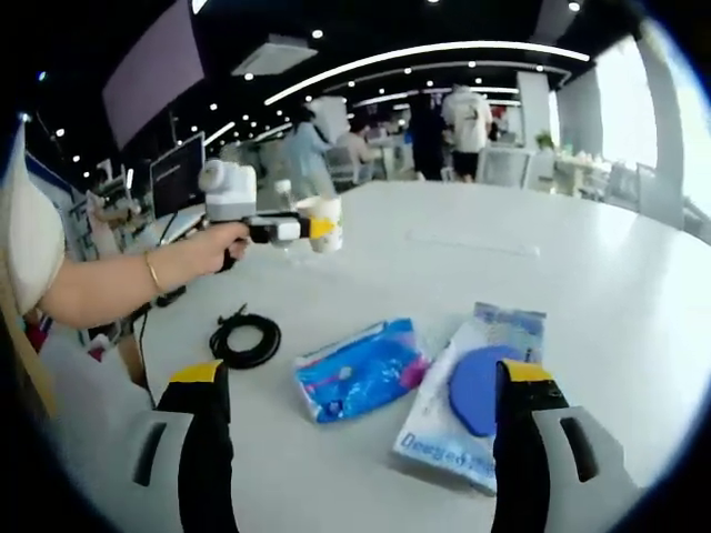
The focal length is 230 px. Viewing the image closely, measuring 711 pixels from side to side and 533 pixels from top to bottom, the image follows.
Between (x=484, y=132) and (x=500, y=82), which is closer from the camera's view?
(x=484, y=132)

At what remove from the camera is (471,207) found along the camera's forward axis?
645 mm

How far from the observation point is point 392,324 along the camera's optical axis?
23.7 centimetres

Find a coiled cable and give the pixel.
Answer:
(247, 338)

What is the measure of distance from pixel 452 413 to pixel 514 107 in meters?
5.893

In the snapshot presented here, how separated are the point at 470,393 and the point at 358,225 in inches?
20.44

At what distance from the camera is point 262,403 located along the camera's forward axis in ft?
0.693

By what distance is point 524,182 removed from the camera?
129.0cm

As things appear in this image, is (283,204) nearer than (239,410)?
No

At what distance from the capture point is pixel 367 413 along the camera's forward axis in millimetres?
193

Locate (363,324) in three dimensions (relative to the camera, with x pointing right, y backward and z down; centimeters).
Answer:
(0.5, -30.6, 8.4)

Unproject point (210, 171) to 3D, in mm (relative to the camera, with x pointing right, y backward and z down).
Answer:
(-169, -213, -102)

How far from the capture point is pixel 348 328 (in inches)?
11.97

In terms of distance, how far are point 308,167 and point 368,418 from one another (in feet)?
9.095

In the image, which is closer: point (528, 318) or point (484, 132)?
point (528, 318)

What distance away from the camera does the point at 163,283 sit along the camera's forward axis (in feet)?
0.663

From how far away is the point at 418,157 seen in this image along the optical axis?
2399 millimetres

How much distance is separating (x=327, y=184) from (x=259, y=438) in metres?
2.848
